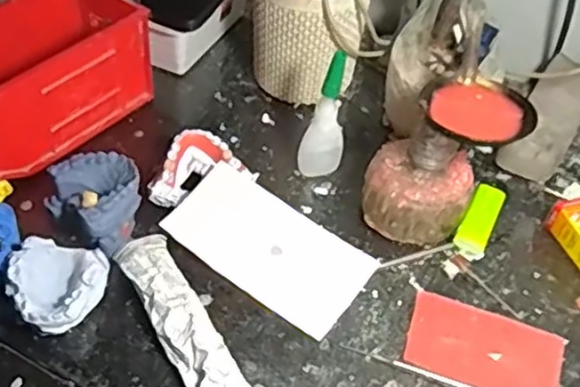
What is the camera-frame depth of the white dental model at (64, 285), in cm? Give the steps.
Opposite edges: (5, 285), (107, 285)
Actual size across the view: about 6.9 cm
Size in the image = 107 - 5 = 102 px
Focal length: about 670 px
Depth = focal length * actual size / size in the image = 670 * 6.9 / 102 = 45.3 cm
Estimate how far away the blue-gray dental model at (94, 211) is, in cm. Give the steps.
Opposite edges: (109, 151), (109, 258)
Actual size across the view: about 7.9 cm
Size in the image = 258 - 151 = 107 px
Depth = focal length * actual size / size in the image = 670 * 7.9 / 107 = 49.5 cm
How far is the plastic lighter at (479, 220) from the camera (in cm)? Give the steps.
Opposite edges: (493, 184), (464, 256)
Actual size across the view: about 5.8 cm
Size in the image = sqrt((493 - 464)^2 + (256 - 184)^2) = 78 px
Depth = focal length * actual size / size in the image = 670 * 5.8 / 78 = 49.8 cm
